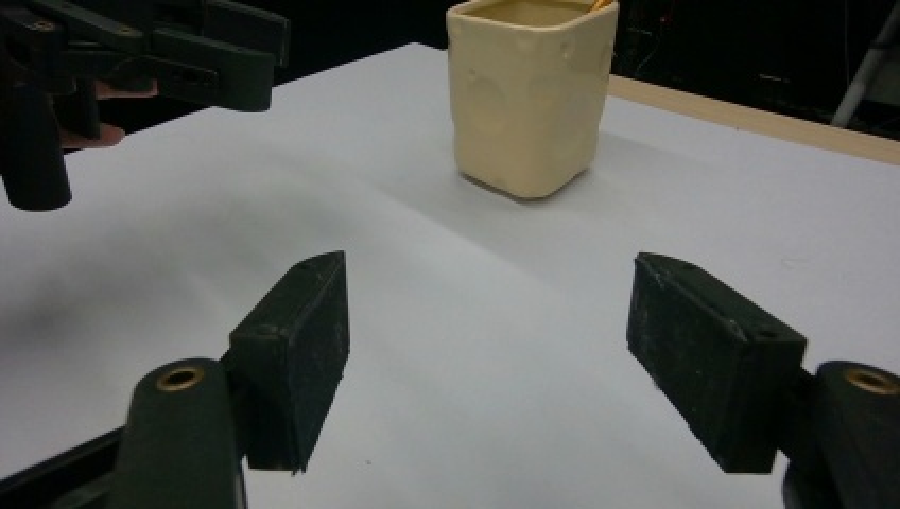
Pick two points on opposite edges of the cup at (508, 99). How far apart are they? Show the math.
Real size ≈ 9.4 cm
Edge pixels: (451, 99), (603, 99)
Size in pixels = 603 - 451 = 152 px
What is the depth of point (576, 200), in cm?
30.3
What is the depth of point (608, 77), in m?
0.28
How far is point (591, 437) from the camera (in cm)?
17.7
